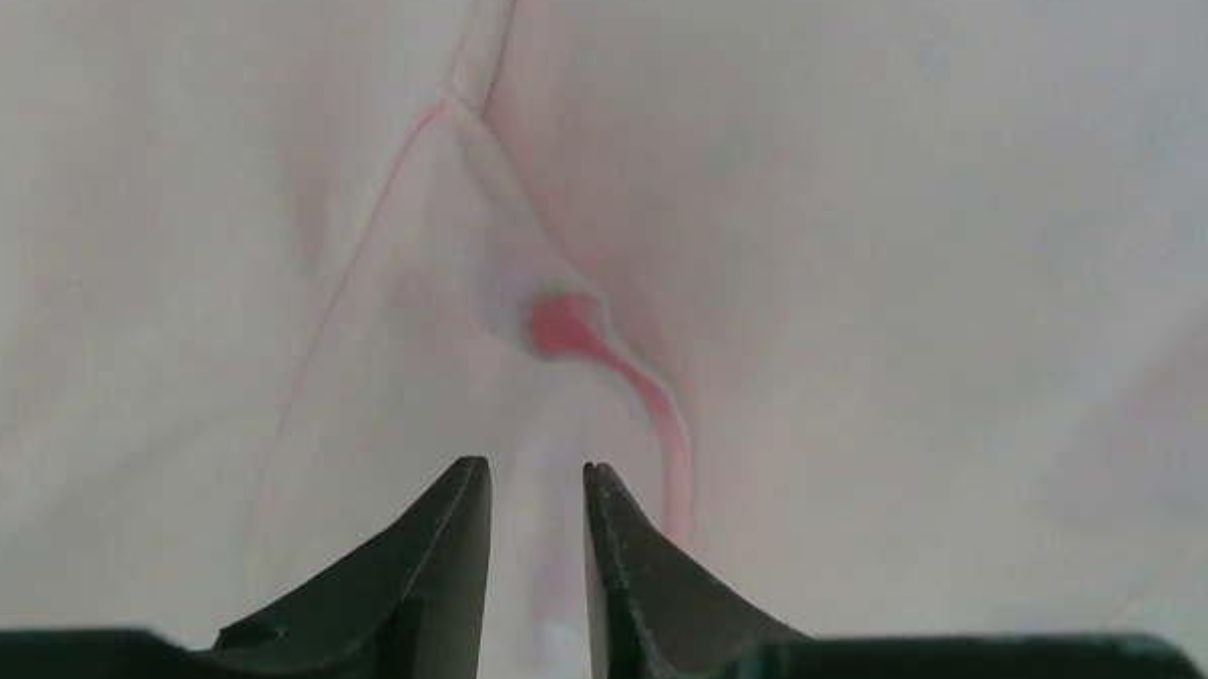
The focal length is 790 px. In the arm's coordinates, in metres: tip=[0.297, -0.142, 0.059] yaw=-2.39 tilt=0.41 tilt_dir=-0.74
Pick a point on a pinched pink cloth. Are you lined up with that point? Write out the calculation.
Pinched pink cloth: pixel (762, 183)
Where the gripper would land: (548, 366)
Gap right in the image ≈ 0.047 m
Gap up in the image ≈ 0.045 m
Image right, in the arm's axes = (cos(yaw), sin(yaw)) = (cos(-2.39), sin(-2.39)) = (-0.731, -0.683)
Image up, in the arm's axes = (-sin(yaw), cos(yaw)) = (0.683, -0.731)
Move = gap right × image right + gap up × image up = 0.047 × (-0.731, -0.683) + 0.045 × (0.683, -0.731) = (-0.004, -0.065) m
Target = tip + move = (0.297, -0.142) + (-0.004, -0.065) = (0.293, -0.207) m
Distance to move = √((-0.004)² + (-0.065)²) = 0.065 m
Lined up (within 0.02 m)? 0.065 ≥ 0.02, so no
